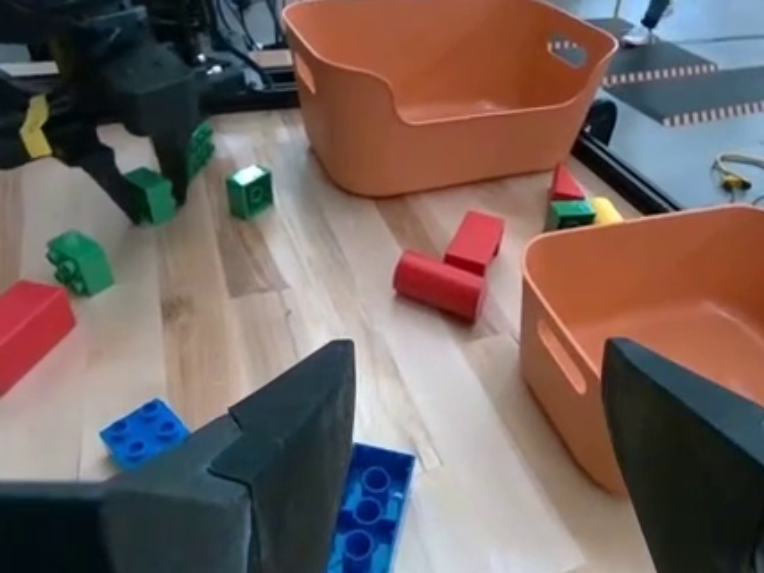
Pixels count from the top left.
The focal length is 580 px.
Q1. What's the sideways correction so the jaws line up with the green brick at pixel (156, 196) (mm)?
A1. 210 millimeters to the left

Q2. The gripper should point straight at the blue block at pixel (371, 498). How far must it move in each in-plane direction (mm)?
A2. 33 millimeters to the left, 138 millimeters down

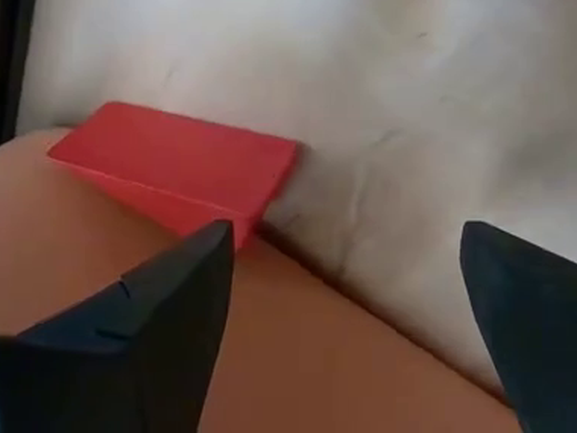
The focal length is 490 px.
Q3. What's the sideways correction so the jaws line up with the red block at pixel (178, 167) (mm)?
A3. 43 millimeters to the left

